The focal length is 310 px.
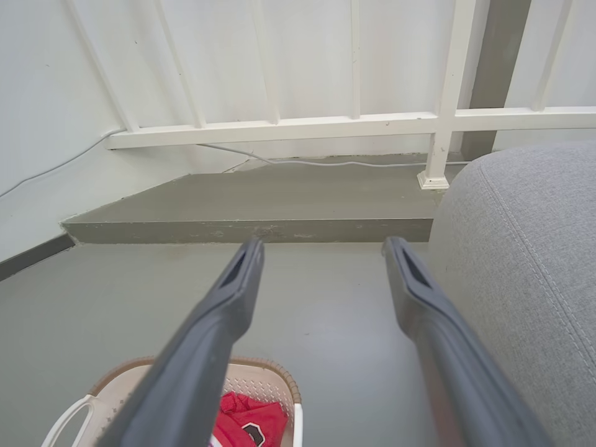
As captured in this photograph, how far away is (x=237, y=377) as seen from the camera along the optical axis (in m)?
0.433

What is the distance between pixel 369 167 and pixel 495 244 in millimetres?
643

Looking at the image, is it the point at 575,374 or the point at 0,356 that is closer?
the point at 575,374

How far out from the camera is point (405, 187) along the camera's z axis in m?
0.814

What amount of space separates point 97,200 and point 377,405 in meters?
0.910

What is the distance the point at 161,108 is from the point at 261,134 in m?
0.347

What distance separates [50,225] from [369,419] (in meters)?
0.949

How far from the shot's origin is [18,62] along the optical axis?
670 mm

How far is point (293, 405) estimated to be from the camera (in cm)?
35.3

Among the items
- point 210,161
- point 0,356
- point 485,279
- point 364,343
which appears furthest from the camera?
point 210,161

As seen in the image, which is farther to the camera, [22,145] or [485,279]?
[22,145]

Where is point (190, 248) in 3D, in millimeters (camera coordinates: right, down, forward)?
(-290, 69, 839)

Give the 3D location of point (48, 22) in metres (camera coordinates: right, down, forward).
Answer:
(-0.559, -0.450, 0.668)

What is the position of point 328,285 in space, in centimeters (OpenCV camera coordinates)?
(6.9, 13.9, 67.4)

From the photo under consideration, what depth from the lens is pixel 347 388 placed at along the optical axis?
1.637ft

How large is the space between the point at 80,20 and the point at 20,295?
68.9 cm

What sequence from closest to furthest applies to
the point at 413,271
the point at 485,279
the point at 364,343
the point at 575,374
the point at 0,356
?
1. the point at 413,271
2. the point at 575,374
3. the point at 485,279
4. the point at 364,343
5. the point at 0,356

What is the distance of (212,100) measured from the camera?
0.944 meters

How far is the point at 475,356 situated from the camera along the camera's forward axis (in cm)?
6.1

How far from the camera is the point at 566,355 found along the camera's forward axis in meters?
0.206

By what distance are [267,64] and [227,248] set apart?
461mm

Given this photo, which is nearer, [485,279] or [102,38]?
[485,279]

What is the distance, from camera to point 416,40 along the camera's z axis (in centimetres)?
82.2
